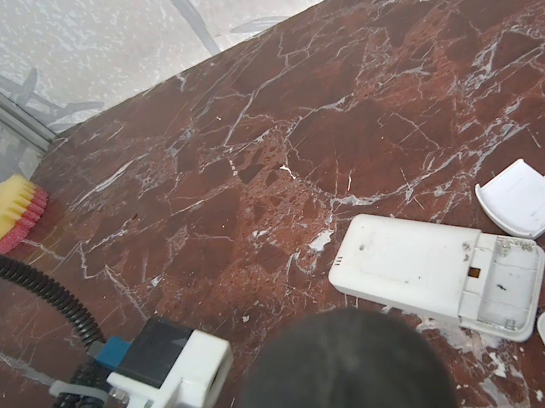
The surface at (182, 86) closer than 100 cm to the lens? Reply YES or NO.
YES
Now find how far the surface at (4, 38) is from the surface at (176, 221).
48.9 cm
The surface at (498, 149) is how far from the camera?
25.4 cm
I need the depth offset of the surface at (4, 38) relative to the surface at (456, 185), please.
45.4 cm
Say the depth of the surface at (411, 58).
36.1 cm
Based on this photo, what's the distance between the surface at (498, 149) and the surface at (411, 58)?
14.6 cm
